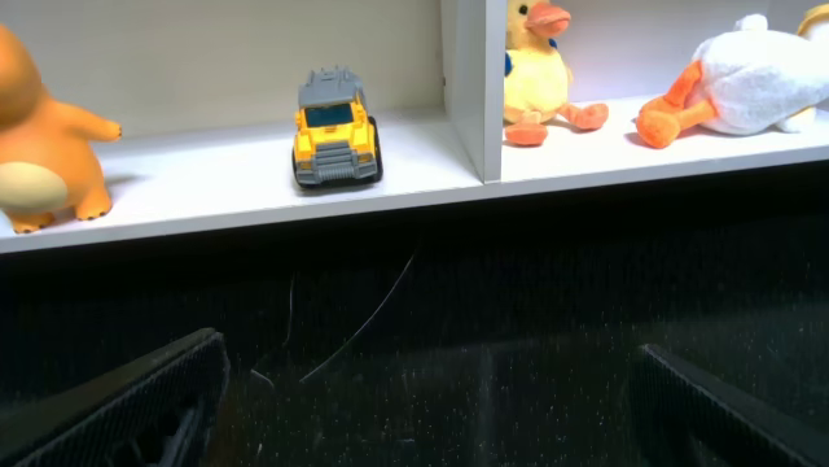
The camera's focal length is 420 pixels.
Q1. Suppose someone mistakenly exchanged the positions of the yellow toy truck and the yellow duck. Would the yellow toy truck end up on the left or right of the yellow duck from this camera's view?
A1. Right.

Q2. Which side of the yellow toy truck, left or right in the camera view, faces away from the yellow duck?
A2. Left.

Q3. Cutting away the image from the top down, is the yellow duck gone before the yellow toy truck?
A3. Yes.

